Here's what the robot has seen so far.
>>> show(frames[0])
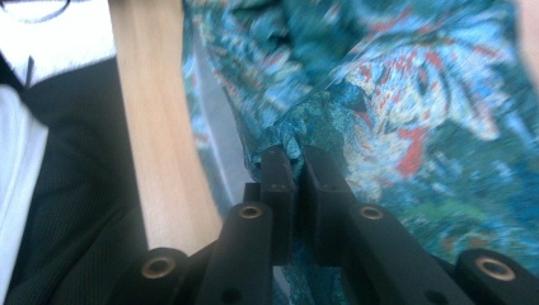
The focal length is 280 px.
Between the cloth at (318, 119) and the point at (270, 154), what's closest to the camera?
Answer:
point at (270, 154)
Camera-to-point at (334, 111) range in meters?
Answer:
0.129
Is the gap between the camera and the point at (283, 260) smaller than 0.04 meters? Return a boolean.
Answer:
false
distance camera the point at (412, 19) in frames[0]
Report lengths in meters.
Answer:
0.194
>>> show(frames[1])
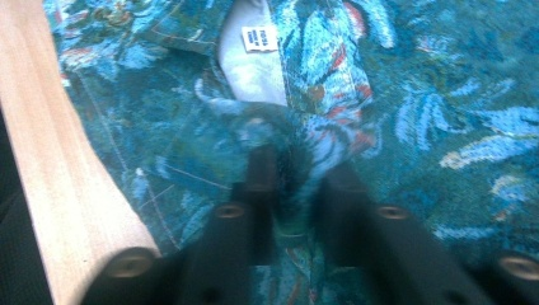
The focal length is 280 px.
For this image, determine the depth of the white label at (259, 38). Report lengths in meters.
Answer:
0.113
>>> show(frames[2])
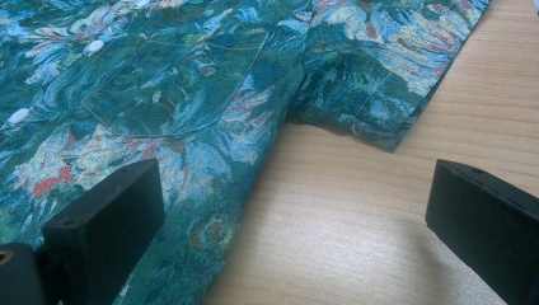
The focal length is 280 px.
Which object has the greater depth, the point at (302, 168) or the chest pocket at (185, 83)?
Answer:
chest pocket at (185, 83)
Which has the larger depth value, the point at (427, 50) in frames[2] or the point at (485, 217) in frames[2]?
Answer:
point at (427, 50) in frames[2]
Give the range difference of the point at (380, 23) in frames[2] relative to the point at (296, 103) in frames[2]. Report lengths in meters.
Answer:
0.024
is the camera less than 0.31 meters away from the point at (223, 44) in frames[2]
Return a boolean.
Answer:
true
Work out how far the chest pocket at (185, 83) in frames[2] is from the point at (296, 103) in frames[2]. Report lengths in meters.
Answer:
0.077
